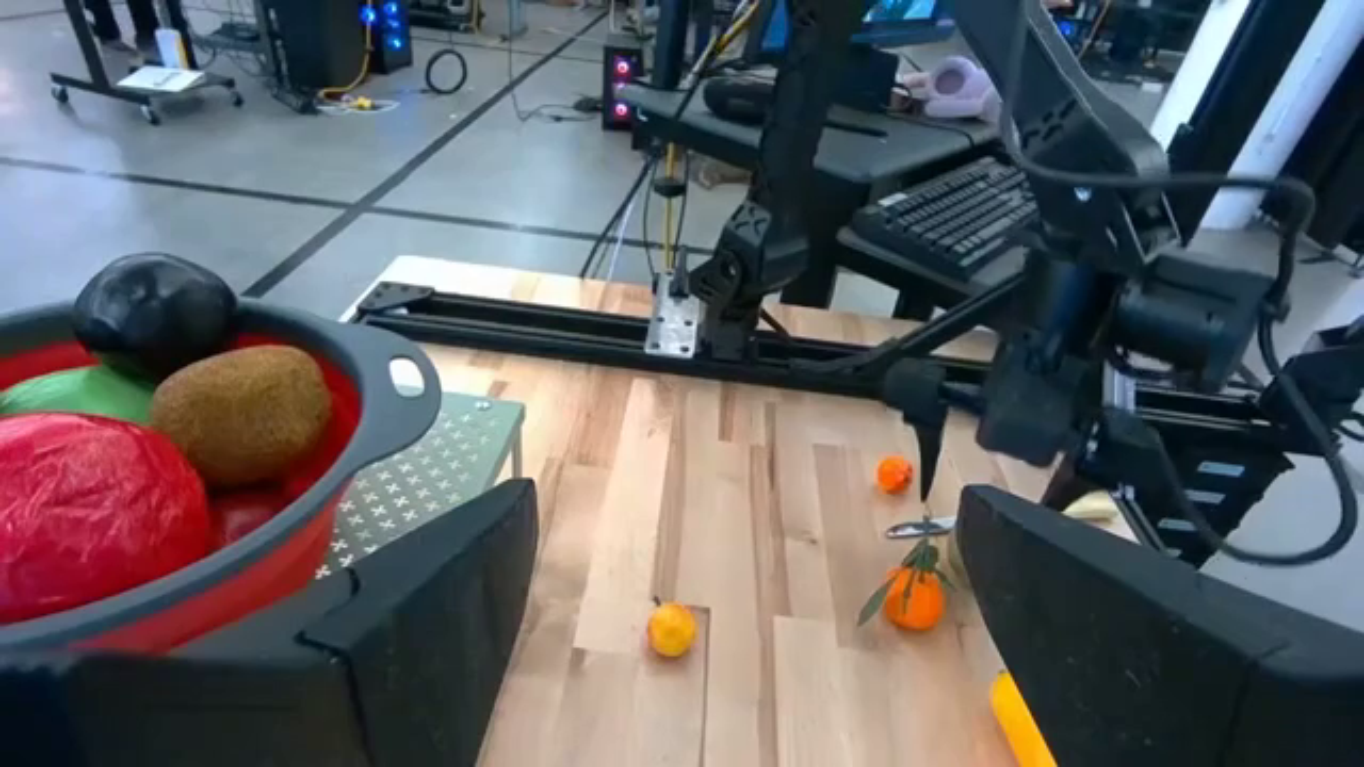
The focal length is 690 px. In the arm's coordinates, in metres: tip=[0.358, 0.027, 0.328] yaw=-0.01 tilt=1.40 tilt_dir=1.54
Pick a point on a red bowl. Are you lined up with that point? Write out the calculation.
Red bowl: at (395, 429)
Where the gripper would land if it went straight down: below the picture
Offset right in the picture ≈ -0.116 m
Offset up in the picture ≈ 0.139 m
Picture right, in the arm's axes = (cos(yaw), sin(yaw)) = (cos(-0.01), sin(-0.01)) = (1.000, -0.010)
Picture up, in the arm's axes = (-sin(yaw), cos(yaw)) = (0.010, 1.000)
Move = offset right × picture right + offset up × picture up = -0.116 × (1.000, -0.010) + 0.139 × (0.010, 1.000) = (-0.115, 0.140) m
Target = tip + move = (0.358, 0.027) + (-0.115, 0.140) = (0.243, 0.167) m
Distance to move = √((-0.115)² + 0.140²) = 0.181 m
Lined up (within 0.02 m)? 0.181 ≥ 0.02, so no
